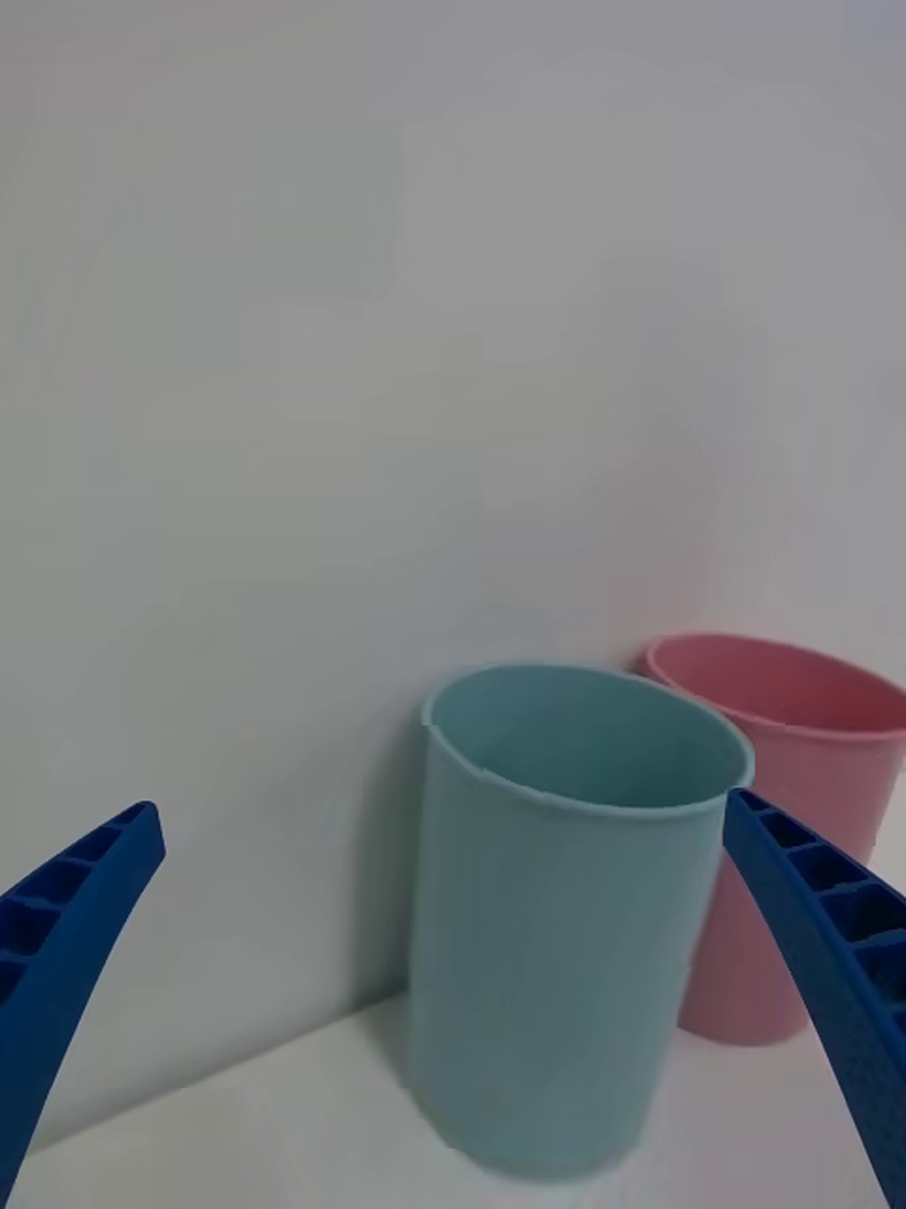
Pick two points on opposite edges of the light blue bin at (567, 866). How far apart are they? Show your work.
Actual size ≈ 14.3 cm
Edges: (415, 915), (696, 929)
Apparent size = √((696 − 415)² + (929 − 915)²) = 281 px
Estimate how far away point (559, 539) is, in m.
0.452
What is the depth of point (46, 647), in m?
0.313
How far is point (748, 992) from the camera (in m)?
0.450
